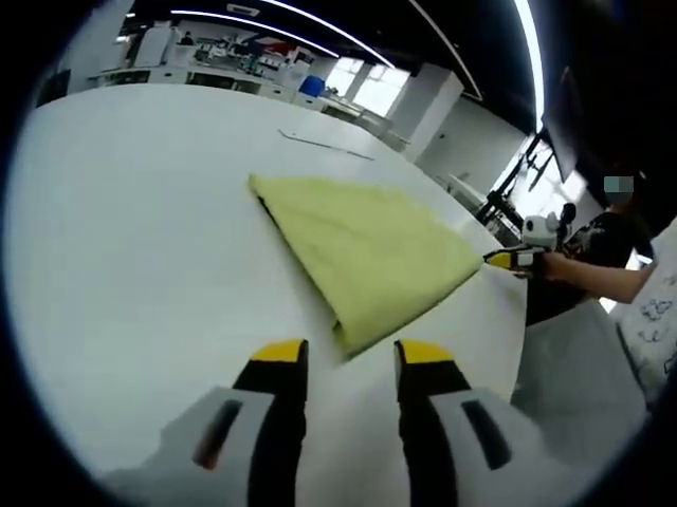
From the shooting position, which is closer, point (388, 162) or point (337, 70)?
point (388, 162)

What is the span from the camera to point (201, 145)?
0.24 meters

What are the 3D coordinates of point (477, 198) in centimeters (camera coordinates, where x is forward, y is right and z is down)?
(205.9, 137.3, -52.7)

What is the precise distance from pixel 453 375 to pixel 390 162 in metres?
0.75

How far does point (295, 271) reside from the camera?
169mm

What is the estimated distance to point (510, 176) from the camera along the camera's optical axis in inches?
33.49

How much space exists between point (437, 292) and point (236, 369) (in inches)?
8.58

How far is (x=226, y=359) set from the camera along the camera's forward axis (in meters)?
0.10

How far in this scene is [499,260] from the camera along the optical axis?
0.36 meters

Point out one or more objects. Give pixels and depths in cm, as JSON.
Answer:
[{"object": "folded yellow garment", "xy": [365, 254], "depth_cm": 22.7}]

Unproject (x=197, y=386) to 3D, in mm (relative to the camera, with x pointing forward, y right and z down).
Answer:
(75, -76, 70)

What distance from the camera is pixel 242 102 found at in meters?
0.54

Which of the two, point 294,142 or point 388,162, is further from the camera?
point 388,162

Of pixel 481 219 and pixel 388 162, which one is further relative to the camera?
pixel 481 219

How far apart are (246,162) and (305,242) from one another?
0.536 ft

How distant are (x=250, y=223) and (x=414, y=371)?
0.17 meters

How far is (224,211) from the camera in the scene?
177 mm

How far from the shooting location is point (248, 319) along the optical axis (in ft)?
0.40
